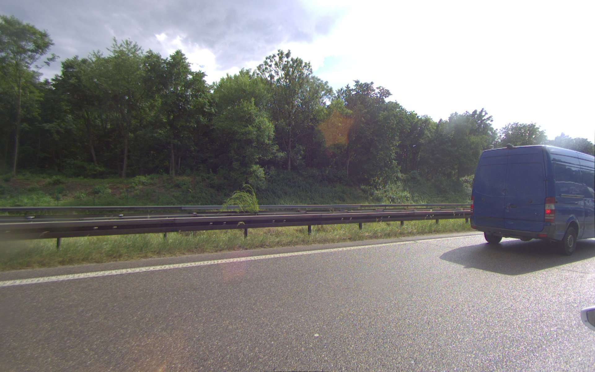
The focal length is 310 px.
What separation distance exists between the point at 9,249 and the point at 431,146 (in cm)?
5926

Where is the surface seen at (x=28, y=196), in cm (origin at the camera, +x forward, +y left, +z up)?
(2554, 2275, -64)

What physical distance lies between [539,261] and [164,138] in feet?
135

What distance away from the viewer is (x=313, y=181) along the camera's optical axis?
135 ft

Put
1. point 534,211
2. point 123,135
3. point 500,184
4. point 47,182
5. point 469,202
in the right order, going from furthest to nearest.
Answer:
point 123,135
point 47,182
point 469,202
point 500,184
point 534,211

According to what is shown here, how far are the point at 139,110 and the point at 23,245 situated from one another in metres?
41.0

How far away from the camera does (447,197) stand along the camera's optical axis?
50.6 metres

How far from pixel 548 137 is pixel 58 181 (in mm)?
89835

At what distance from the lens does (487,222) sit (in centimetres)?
756

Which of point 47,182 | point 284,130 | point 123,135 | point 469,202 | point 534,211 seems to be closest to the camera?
point 534,211

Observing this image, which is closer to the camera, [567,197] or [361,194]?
[567,197]

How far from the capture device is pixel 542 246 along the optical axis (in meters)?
6.72

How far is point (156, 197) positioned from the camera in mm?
28377

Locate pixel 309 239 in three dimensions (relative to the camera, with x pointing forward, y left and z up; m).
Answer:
(8.25, -0.27, -1.33)

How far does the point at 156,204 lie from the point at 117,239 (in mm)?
21170

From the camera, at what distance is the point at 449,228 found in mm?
11253

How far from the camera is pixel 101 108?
1578 inches

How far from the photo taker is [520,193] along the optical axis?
6997 millimetres

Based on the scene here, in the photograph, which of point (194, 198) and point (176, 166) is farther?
point (176, 166)

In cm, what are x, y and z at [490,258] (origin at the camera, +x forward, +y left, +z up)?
(675, -421, -149)

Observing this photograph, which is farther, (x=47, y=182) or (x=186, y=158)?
(x=186, y=158)

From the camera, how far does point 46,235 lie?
577 centimetres

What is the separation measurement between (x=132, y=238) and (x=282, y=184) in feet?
102
